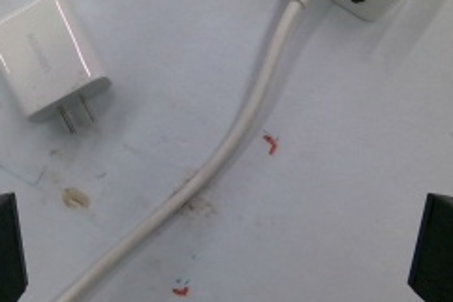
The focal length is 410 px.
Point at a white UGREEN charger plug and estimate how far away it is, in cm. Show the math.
Position in the image: (38, 40)
Endpoints: (20, 10), (72, 104)
Size in the image = sqrt((72 - 20)**2 + (104 - 10)**2) = 107 px
Real size ~ 5.0 cm
Distance = focal length * real size / size in the image = 410 * 5.0 / 107 = 19.2 cm
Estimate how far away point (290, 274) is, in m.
0.227
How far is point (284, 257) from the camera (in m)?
0.227
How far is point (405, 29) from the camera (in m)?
0.217
